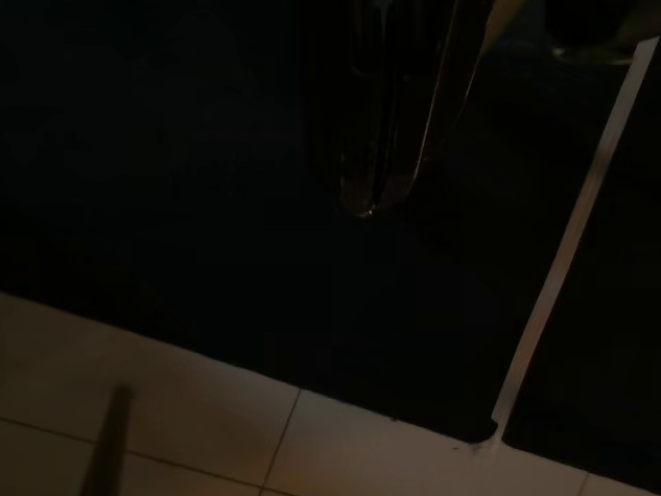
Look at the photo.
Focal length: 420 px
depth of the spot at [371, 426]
74.9 centimetres
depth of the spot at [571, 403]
77.5 centimetres
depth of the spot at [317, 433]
74.5 centimetres
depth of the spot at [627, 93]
72.4 centimetres
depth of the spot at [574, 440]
78.4 centimetres
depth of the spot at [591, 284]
75.3 centimetres
